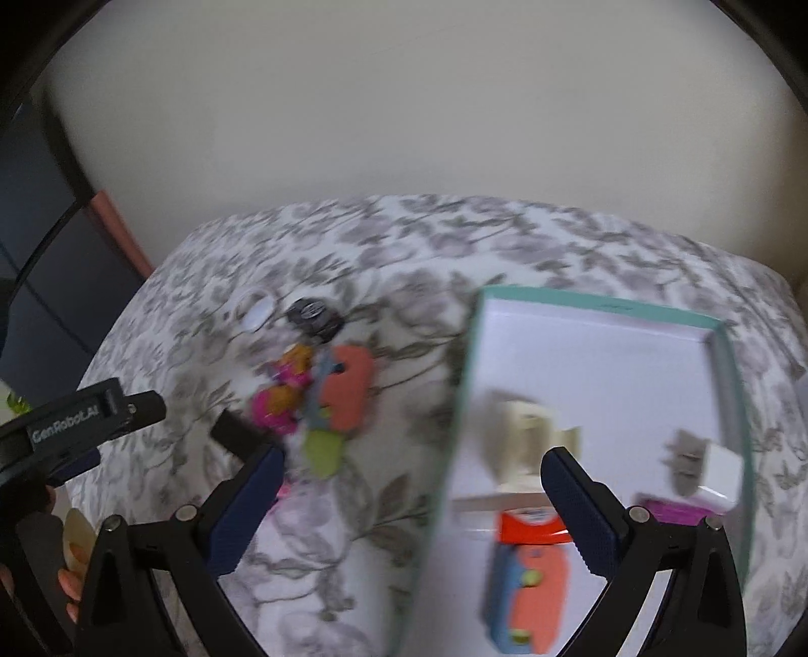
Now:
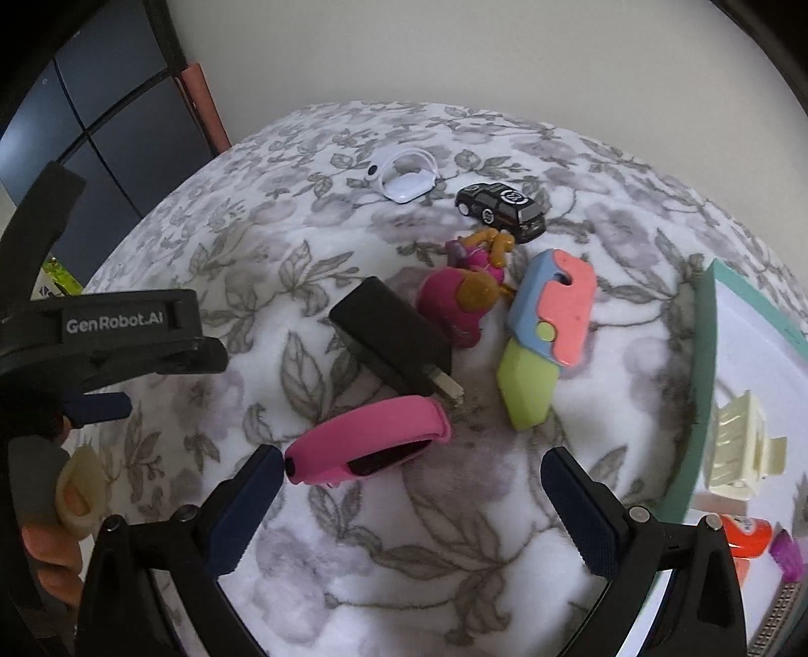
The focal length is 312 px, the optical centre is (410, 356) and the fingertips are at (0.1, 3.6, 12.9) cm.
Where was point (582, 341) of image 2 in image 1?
[358, 409]
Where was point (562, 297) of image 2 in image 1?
[338, 384]
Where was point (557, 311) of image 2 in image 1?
[334, 395]
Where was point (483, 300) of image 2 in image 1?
[282, 407]
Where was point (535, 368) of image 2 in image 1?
[323, 439]
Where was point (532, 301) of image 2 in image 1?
[316, 394]
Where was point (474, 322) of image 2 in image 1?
[287, 418]
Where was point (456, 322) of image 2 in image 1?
[274, 423]
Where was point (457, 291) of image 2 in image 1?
[265, 406]
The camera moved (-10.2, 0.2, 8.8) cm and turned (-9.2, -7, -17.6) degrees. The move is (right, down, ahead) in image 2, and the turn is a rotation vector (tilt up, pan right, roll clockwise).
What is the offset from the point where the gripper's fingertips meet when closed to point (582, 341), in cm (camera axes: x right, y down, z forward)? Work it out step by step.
Same point in image 1: (358, 409)
Lens distortion: too large to triangulate
Depth by eye ≈ 13.7 cm
Right of the camera ≈ 8.5 cm
Down from the camera ≈ -0.7 cm
Offset = (right, down, depth) − fingertips = (8.5, -0.7, 13.7) − (0.1, 3.6, 12.9) = (8.4, -4.3, 0.8) cm
Between the fingers? no
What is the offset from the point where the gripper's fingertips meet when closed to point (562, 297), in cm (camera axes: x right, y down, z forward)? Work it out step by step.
Same point in image 1: (338, 384)
Lens distortion: too large to triangulate
Depth by eye ≈ 14.4 cm
Right of the camera ≈ 7.8 cm
Down from the camera ≈ -3.0 cm
Offset = (right, down, depth) − fingertips = (7.8, -3.0, 14.4) − (0.1, 3.6, 12.9) = (7.7, -6.6, 1.5) cm
Between the fingers? no
